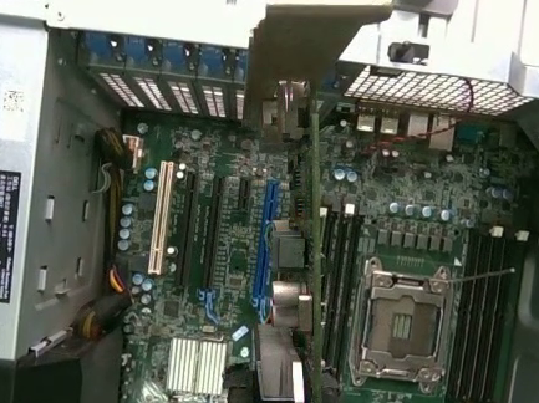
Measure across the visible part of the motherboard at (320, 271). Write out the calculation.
Actual span ≈ 31.4 cm
Endpoints: (120, 266), (518, 276)
Span in pixels = √((518 − 120)² + (276 − 266)²) = 398 px
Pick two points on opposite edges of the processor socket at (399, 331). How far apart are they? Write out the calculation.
Actual span ≈ 8.3 cm
Endpoints: (394, 378), (407, 274)
Span in pixels = √((407 − 394)² + (378 − 274)²) = 105 px
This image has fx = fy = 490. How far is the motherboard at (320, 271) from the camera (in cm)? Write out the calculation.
Depth = focal length × actual span ÷ span in pixels = 490 × 31.4 ÷ 398 = 38.7 cm
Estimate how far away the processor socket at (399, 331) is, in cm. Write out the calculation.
Depth = focal length × actual span ÷ span in pixels = 490 × 8.3 ÷ 105 = 38.7 cm
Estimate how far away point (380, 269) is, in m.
0.385
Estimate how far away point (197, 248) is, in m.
0.382
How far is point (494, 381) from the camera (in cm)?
38.9
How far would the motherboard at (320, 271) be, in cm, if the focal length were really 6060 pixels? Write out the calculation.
Depth = focal length × actual span ÷ span in pixels = 6060 × 31.4 ÷ 398 = 478.1 cm
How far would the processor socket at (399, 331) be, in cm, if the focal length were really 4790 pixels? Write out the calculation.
Depth = focal length × actual span ÷ span in pixels = 4790 × 8.3 ÷ 105 = 378.6 cm
